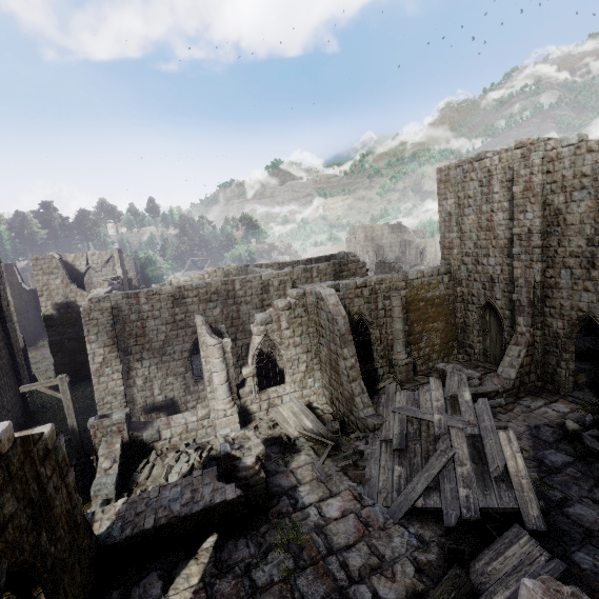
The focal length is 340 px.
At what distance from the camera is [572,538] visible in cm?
896

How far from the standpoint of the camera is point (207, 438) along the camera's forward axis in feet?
51.5

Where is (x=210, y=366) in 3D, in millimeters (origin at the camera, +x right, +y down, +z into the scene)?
(-4025, 3041, 15431)

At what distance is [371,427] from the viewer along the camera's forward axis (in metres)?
13.3

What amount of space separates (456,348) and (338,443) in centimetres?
1138

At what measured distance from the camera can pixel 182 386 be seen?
19.0 m

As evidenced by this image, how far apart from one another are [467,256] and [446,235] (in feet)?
6.01

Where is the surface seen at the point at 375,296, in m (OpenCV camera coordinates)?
(4.22, -0.18, 18.56)

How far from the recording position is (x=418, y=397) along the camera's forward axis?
14.1 m

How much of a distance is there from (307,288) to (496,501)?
35.5 feet

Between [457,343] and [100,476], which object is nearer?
[100,476]

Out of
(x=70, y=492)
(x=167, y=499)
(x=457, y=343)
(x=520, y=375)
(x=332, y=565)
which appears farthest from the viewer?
(x=457, y=343)

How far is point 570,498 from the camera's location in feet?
33.4

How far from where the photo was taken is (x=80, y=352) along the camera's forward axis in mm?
28831

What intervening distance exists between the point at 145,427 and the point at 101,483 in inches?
128

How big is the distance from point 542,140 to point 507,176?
2081 millimetres

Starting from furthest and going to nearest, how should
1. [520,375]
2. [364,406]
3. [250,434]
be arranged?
[520,375] → [364,406] → [250,434]

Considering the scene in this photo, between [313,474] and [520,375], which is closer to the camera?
[313,474]

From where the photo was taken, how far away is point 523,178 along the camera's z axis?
15.4 metres

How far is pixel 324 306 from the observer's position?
15.7 meters

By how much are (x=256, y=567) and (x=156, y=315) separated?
496 inches

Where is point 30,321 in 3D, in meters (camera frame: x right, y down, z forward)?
(-35.48, 2.89, 45.33)

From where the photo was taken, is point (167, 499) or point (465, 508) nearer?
point (465, 508)
